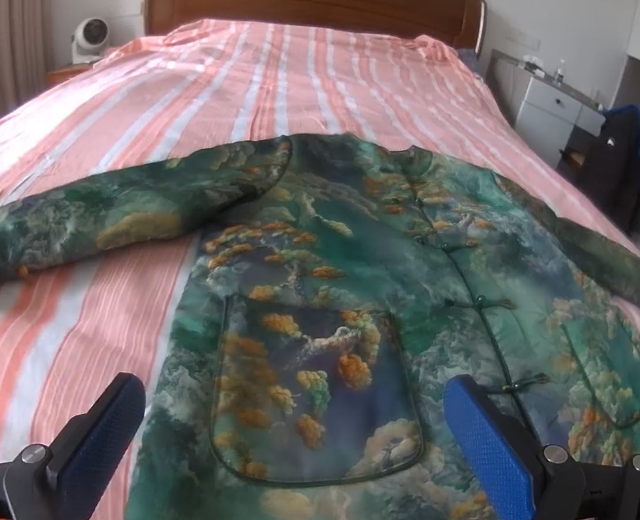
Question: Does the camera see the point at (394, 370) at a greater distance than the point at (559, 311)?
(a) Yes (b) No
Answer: (b)

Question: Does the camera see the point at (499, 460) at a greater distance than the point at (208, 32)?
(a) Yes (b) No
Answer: (b)

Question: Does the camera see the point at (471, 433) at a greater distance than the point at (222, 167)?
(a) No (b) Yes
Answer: (a)

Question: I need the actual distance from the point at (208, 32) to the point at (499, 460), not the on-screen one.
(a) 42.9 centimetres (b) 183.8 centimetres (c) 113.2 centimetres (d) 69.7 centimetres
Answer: (b)

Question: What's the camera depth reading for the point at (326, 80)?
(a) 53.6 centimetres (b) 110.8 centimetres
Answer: (b)

